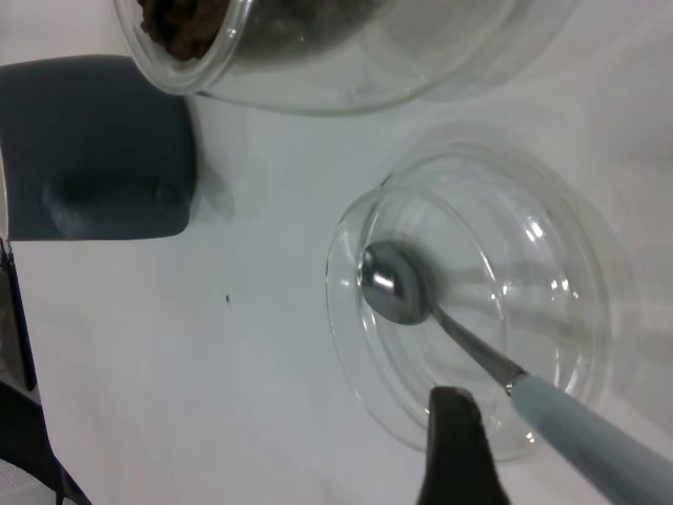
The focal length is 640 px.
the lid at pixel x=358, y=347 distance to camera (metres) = 0.241
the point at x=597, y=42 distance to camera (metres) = 0.144
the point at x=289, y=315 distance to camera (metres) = 0.280
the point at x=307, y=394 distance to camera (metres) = 0.280
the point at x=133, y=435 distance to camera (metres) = 0.526
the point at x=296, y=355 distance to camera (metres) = 0.281
